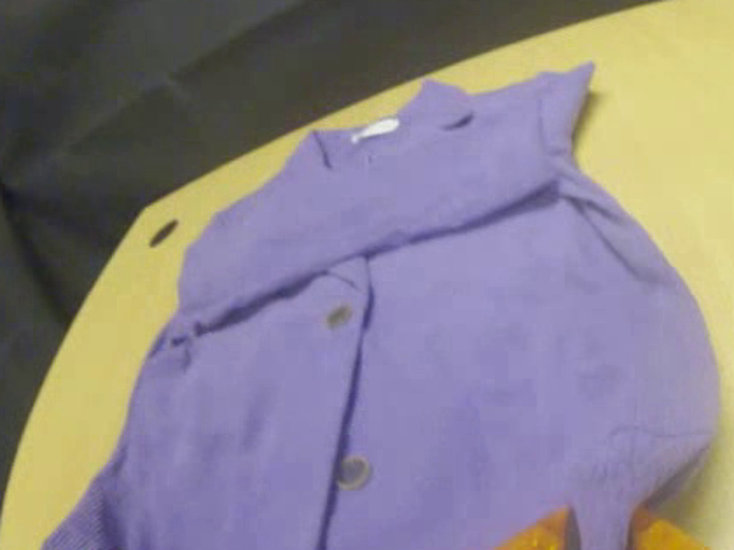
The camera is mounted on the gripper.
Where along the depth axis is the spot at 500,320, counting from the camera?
29.9 cm
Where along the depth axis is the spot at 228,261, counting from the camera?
47.5 cm
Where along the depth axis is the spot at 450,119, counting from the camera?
50.0 cm
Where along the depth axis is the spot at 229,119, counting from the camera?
79.4 cm
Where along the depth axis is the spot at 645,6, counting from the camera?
56.2 cm
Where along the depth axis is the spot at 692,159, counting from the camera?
31.8 cm
